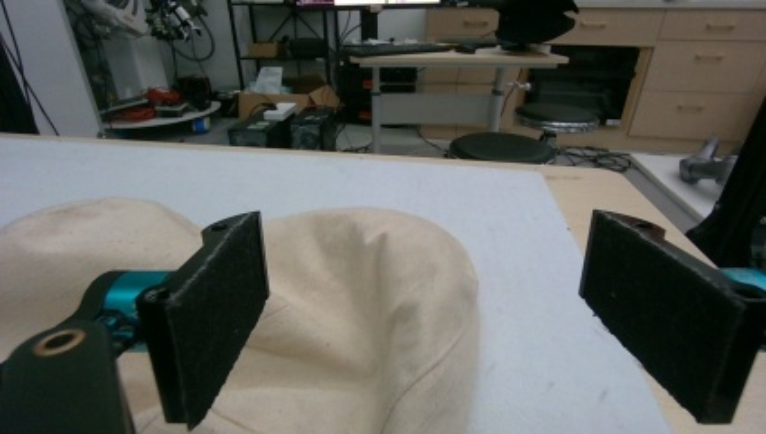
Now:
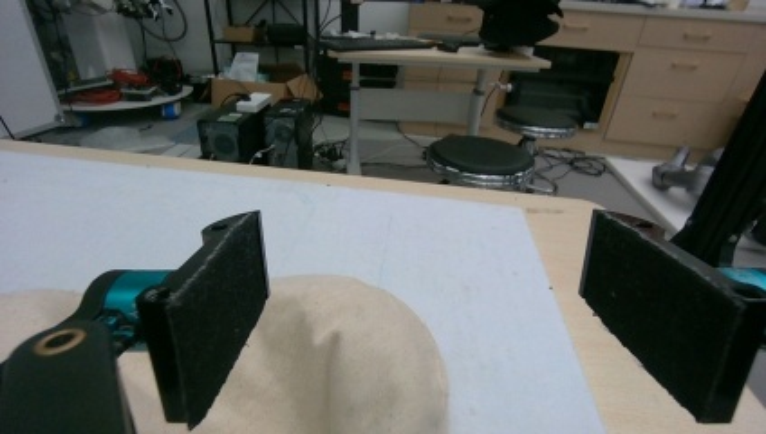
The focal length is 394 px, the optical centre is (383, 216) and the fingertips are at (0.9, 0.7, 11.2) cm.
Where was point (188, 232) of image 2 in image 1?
[223, 205]
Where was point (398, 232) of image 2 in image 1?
[427, 191]
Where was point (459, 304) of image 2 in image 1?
[485, 240]
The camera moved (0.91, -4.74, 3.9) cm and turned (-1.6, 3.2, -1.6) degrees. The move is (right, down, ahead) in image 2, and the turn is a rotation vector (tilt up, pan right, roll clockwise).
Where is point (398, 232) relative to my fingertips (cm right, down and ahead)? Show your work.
In image 1: (427, 191)
Lens distortion: small
Without the rotation = (427, 191) rotated by (1.6, -3.2, 1.6) degrees = (406, 181)
Disparity in y = 181 - 232 = -51 px
Pixels from centre = 181 - 216 = -35 px
Depth = (focal length * move down - pixels from centre * move ahead) / disparity = (394 * (-4.74) - (-35) * 3.9) / (-51) = (-1867.56 - (-136.5)) / (-51) = -1731.06 / (-51) = 33.9 cm
Right of the camera = (x - centre x) * depth / focal length = (398 - 383) * 33.9 / 394 = 1.3 cm
Down from the camera = (y - centre y) * depth / focal length = (232 - 216) * 33.9 / 394 = 1.4 cm
Offset = (right, down, depth) - fingertips = (1.3, 1.4, 33.9) - (0.9, 0.7, 11.2) = (0.4, 0.7, 22.7) cm
If I closed now, would that point be between the fingertips? no
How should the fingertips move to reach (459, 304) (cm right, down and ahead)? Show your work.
In image 1: (485, 240)
Lens distortion: small
Without the rotation = (485, 240) rotated by (1.6, -3.2, 1.6) degrees = (461, 231)
Disparity in y = 231 - 304 = -73 px
Pixels from centre = 231 - 216 = 15 px
Depth = (focal length * move down - pixels from centre * move ahead) / disparity = (394 * (-4.74) - 15 * 3.9) / (-73) = (-1867.56 - 58.5) / (-73) = -1926.06 / (-73) = 26.4 cm
Right of the camera = (x - centre x) * depth / focal length = (459 - 383) * 26.4 / 394 = 5.1 cm
Down from the camera = (y - centre y) * depth / focal length = (304 - 216) * 26.4 / 394 = 5.9 cm
Offset = (right, down, depth) - fingertips = (5.1, 5.9, 26.4) - (0.9, 0.7, 11.2) = (4.2, 5.2, 15.2) cm
If I closed now, would that point be between the fingertips? no
